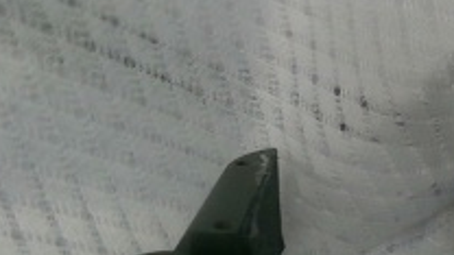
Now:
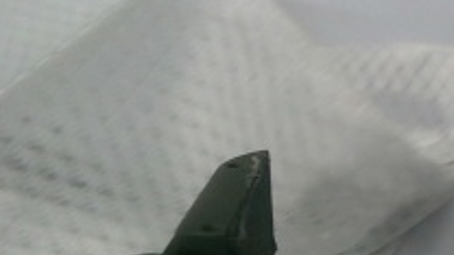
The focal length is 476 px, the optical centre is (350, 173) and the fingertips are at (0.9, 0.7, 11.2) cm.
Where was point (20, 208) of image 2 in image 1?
[44, 85]
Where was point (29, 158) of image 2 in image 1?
[56, 13]
